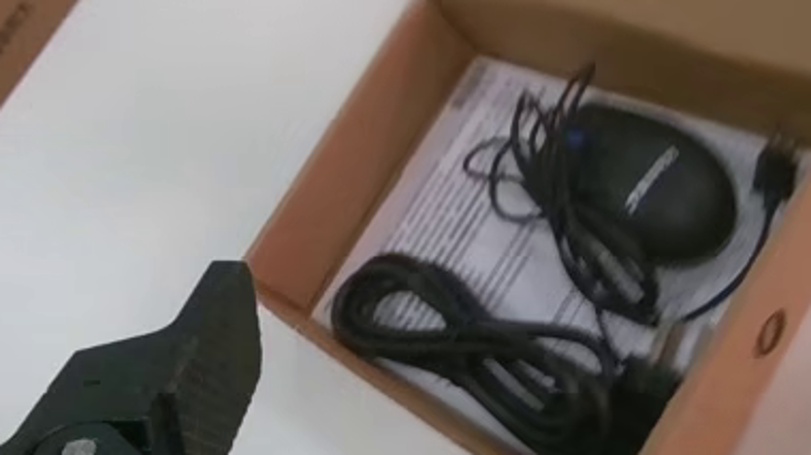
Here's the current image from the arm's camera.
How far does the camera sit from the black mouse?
About 356 mm
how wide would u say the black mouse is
About 44 mm
